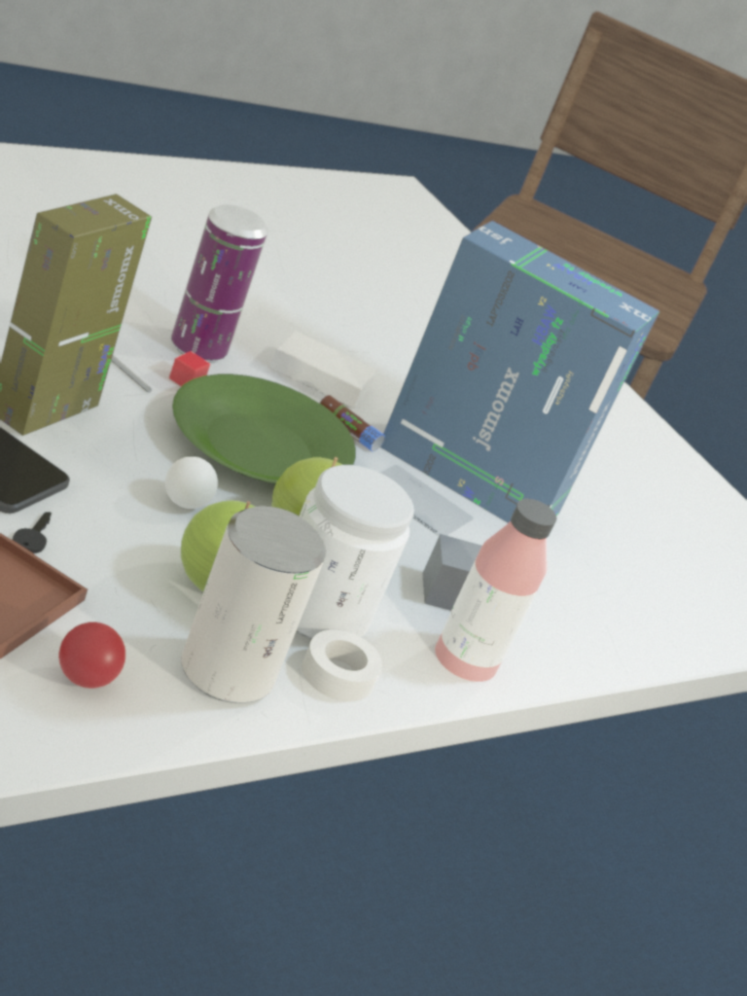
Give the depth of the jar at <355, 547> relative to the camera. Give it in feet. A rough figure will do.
Approx. 4 feet
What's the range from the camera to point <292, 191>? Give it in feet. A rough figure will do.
Approx. 6 feet
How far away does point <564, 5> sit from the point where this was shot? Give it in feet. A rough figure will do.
Approx. 15 feet
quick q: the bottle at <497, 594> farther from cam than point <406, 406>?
No
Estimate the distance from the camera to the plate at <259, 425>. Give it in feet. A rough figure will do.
Approx. 4 feet
